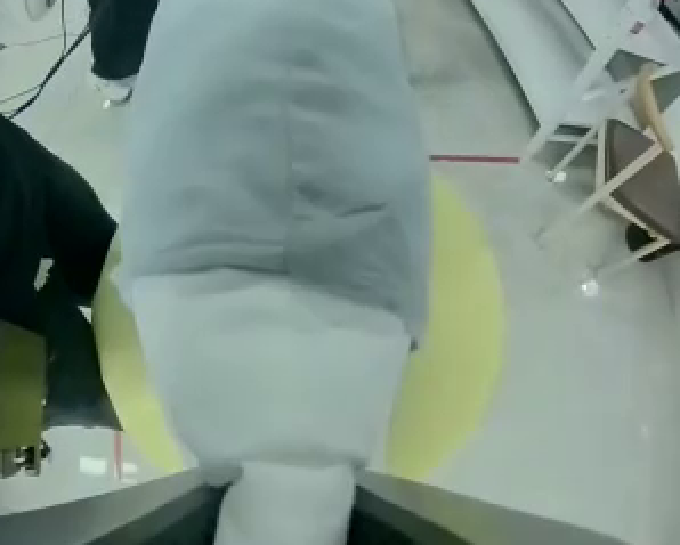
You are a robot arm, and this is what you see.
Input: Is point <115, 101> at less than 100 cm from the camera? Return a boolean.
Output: False
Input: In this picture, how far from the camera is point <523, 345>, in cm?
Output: 122 cm
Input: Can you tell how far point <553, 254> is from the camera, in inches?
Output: 53 in
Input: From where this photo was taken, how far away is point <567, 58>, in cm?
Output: 150 cm
